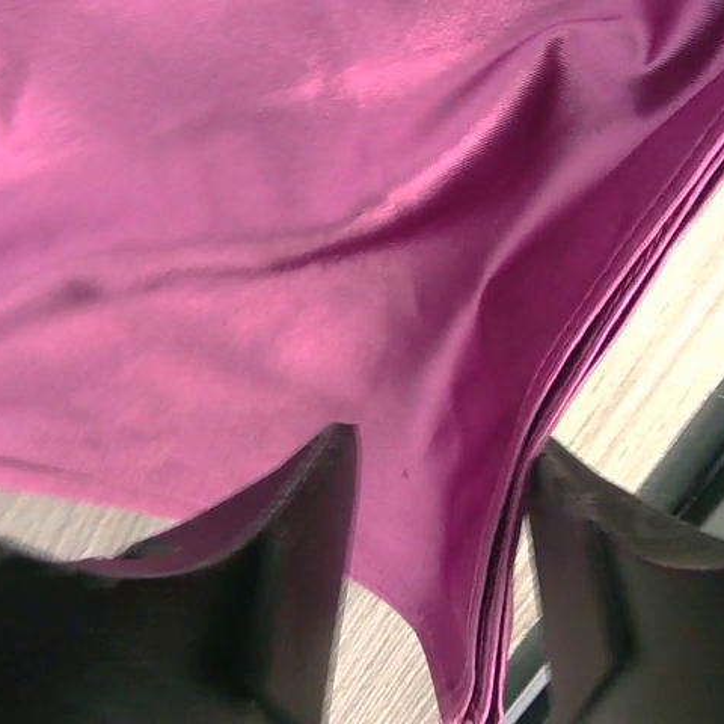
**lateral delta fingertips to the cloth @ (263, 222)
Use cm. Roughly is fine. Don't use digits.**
Five centimetres to the left.

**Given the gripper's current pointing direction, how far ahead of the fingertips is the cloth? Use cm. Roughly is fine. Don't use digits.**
Five centimetres.

